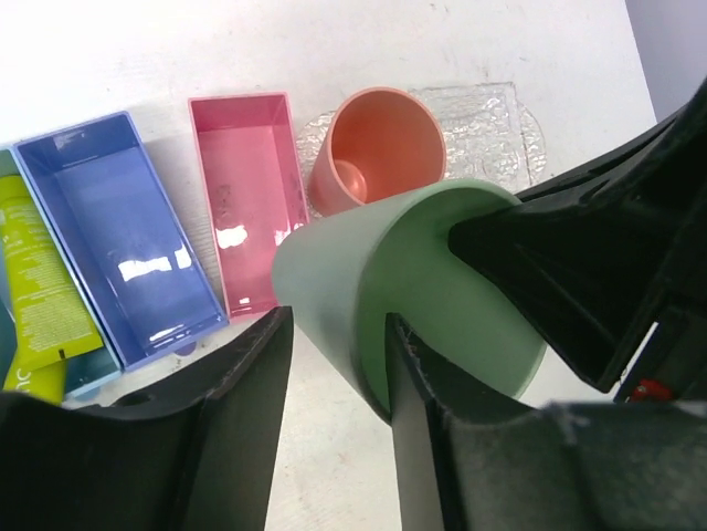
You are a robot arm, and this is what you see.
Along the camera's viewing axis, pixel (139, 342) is 14 in out.
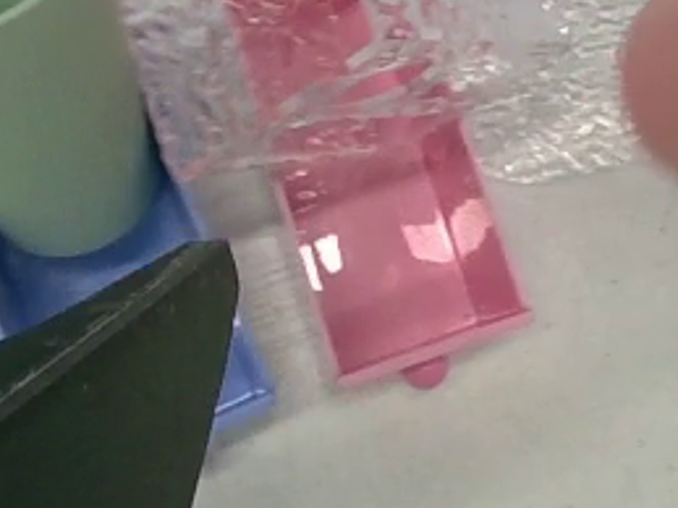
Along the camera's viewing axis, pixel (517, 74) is 13 in out.
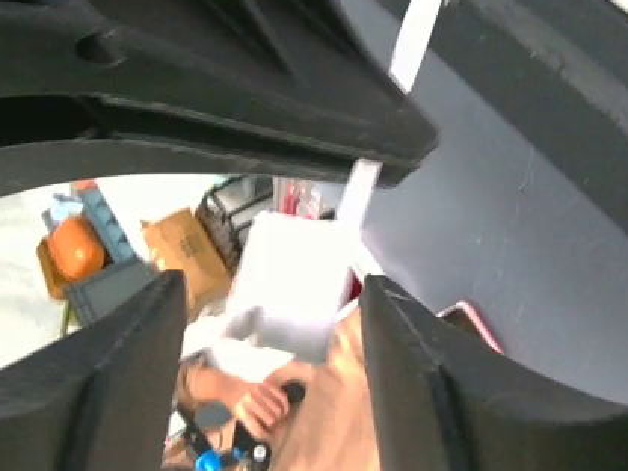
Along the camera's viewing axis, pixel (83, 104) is 5 in out.
